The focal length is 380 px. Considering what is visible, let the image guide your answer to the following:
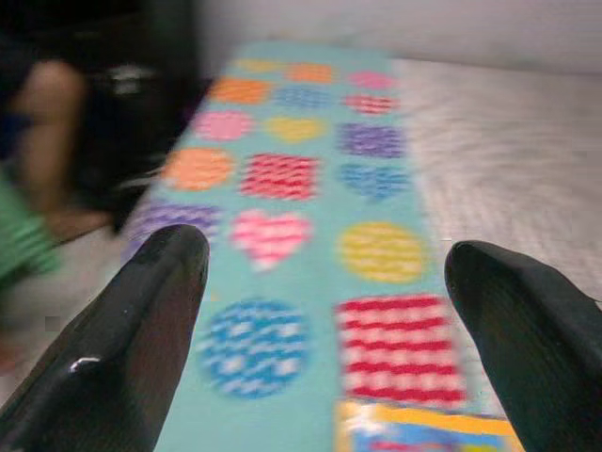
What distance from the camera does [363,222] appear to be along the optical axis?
0.628 m

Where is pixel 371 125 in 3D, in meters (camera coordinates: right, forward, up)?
(0.152, 0.886, 0.228)

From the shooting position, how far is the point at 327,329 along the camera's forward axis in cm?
47.0

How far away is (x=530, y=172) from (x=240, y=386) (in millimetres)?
706

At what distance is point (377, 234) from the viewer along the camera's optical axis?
1.995 feet

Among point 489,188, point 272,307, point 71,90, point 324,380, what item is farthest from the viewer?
point 71,90

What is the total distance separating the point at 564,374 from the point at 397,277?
1.619ft

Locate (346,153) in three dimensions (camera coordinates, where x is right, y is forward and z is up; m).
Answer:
(0.086, 0.789, 0.147)

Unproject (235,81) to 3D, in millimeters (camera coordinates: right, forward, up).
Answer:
(-177, 997, 371)

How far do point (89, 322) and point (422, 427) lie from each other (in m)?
0.403

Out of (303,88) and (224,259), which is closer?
(224,259)

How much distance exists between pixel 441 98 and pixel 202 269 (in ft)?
3.523

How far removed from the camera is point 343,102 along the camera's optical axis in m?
0.963

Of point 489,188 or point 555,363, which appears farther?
point 489,188

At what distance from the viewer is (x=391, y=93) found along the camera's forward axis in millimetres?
1029

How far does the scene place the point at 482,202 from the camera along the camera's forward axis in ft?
2.272

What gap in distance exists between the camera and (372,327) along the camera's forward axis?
47.5cm

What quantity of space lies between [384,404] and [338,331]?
0.320ft

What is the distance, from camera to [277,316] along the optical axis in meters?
0.479

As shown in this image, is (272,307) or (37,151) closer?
(272,307)

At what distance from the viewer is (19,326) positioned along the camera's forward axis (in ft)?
2.930

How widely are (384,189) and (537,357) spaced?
0.651m

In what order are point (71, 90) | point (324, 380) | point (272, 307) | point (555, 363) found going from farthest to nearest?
1. point (71, 90)
2. point (272, 307)
3. point (324, 380)
4. point (555, 363)
